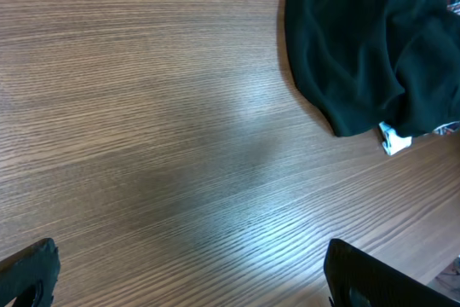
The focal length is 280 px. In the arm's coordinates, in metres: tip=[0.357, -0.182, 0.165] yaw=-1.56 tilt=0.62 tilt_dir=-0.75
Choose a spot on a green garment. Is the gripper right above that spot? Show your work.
Green garment: at (377, 49)
Going straight down, the gripper lands at: (106, 186)
Error right in the picture ≈ 0.288 m
Error up in the picture ≈ 0.151 m
Picture right, in the arm's axes = (cos(yaw), sin(yaw)) = (cos(-1.56), sin(-1.56)) = (0.011, -1.000)
Picture up, in the arm's axes = (-sin(yaw), cos(yaw)) = (1.000, 0.011)
Move = error right × picture right + error up × picture up = 0.288 × (0.011, -1.000) + 0.151 × (1.000, 0.011) = (0.154, -0.286) m
Target = tip + move = (0.357, -0.182) + (0.154, -0.286) = (0.511, -0.468) m
Distance to move = √(0.154² + (-0.286)²) = 0.325 m
Lined up (within 0.02 m)? 0.325 ≥ 0.02, so no
